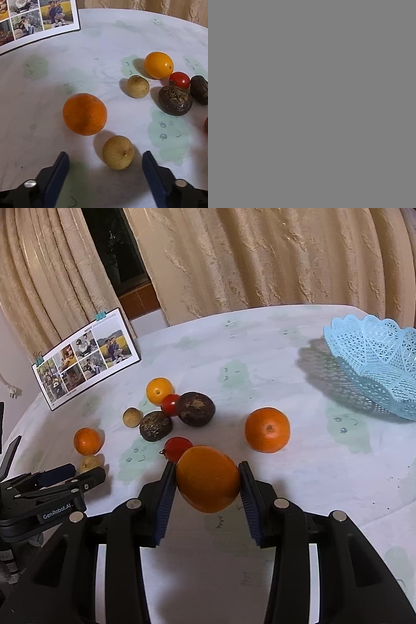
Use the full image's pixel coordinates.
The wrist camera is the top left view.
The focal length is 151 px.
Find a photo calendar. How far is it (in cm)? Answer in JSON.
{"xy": [14, 20], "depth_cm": 22.3}
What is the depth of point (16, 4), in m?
0.20
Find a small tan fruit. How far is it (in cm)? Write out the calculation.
Location: (118, 152)
Endpoints: (109, 167), (127, 138)
Apparent size = √((127 − 109)² + (167 − 138)²) = 34 px
Physical size ≈ 2.7 cm
Depth = focal length × physical size ÷ apparent size = 151 × 2.7 ÷ 34 = 12.0 cm
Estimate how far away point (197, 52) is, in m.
0.27
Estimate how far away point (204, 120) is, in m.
0.16
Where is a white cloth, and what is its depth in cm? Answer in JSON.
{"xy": [10, 101], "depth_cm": 16.8}
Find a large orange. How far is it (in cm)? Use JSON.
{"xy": [84, 114], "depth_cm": 12.1}
